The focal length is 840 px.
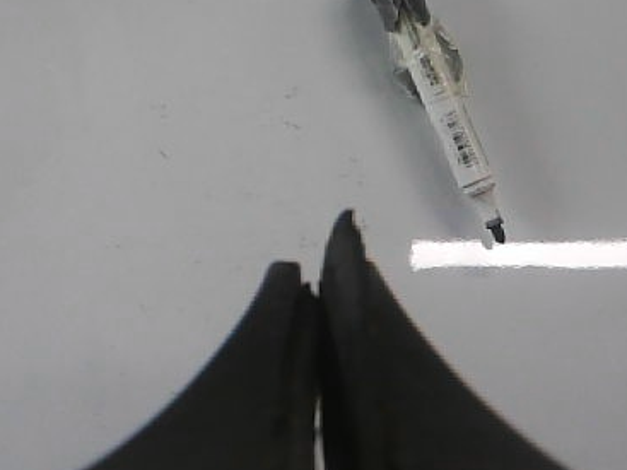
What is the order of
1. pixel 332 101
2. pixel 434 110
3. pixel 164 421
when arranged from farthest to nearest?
pixel 332 101 → pixel 434 110 → pixel 164 421

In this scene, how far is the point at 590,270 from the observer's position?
0.343 meters

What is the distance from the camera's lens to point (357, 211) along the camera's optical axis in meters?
0.351

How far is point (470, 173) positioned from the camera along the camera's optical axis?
33.0 centimetres

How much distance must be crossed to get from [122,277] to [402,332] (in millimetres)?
277

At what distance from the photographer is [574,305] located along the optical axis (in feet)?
1.121

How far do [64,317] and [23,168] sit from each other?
67 millimetres

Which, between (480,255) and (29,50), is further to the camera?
(29,50)

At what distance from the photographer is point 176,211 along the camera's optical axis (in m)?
0.358

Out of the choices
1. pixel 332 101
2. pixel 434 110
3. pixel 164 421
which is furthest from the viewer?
pixel 332 101

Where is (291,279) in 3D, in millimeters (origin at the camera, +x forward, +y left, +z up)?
(108, 3, -6)

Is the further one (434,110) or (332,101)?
(332,101)

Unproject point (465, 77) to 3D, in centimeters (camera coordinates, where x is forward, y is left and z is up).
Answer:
(35.5, -6.5, 6.7)

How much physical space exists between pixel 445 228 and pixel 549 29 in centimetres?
9.8

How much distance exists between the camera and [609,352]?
1.111ft

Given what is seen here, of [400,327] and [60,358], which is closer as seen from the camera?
[400,327]

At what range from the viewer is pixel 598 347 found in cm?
33.9

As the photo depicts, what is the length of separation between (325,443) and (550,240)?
0.249 meters

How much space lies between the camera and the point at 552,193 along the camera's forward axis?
0.348m

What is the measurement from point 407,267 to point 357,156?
51 mm

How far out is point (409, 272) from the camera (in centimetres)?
34.7

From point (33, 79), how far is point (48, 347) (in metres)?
0.116

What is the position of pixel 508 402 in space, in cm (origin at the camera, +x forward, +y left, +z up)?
(33.8, -7.6, -6.4)
